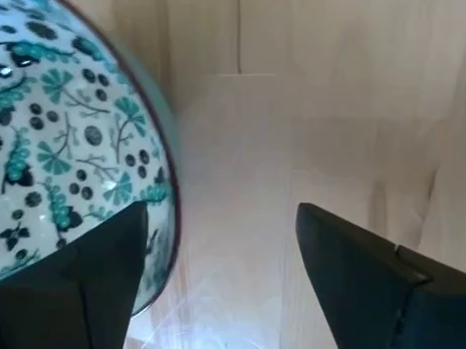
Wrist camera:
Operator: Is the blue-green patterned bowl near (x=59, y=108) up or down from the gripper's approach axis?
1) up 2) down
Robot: 1) up
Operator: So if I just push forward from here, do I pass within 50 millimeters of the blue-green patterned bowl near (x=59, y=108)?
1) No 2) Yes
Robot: 1) No
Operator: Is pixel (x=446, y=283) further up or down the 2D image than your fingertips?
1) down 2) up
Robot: 1) down
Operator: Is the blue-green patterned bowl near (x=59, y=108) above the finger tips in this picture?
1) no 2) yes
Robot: 2) yes
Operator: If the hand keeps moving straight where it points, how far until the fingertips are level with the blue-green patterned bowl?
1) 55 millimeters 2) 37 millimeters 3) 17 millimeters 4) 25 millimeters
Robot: 2) 37 millimeters
